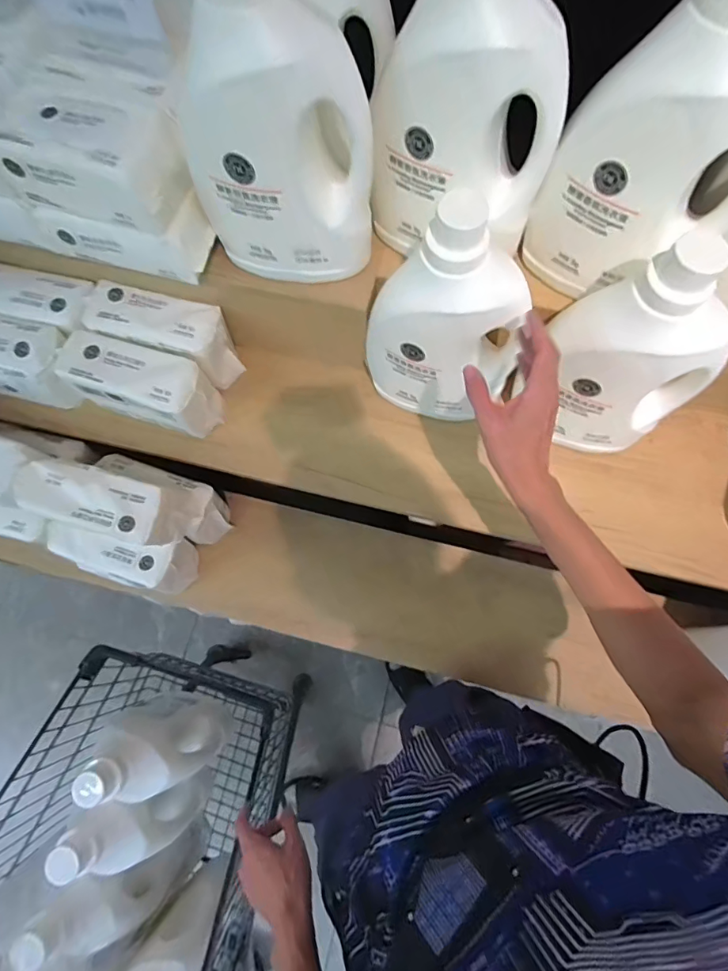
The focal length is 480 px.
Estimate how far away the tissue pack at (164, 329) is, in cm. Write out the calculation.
Edge pixels: (89, 296), (245, 369)
Real size ≈ 24.8 cm
Apparent size = √((245 - 89)² + (369 - 296)²) = 172 px
Distance from the camera = focal length · real size / apparent size = 480 · 24.8 / 172 = 69.2 cm
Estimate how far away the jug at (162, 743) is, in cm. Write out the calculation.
Edge pixels: (71, 793), (229, 710)
Real size ≈ 29.4 cm
Apparent size = √((229 - 71)² + (793 - 710)²) = 178 px
Distance from the camera = focal length · real size / apparent size = 480 · 29.4 / 178 = 79.3 cm
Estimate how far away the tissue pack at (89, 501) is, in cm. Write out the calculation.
Edge pixels: (14, 477), (187, 527)
Real size ≈ 23.9 cm
Apparent size = √((187 - 14)² + (527 - 477)²) = 180 px
Distance from the camera = focal length · real size / apparent size = 480 · 23.9 / 180 = 63.7 cm
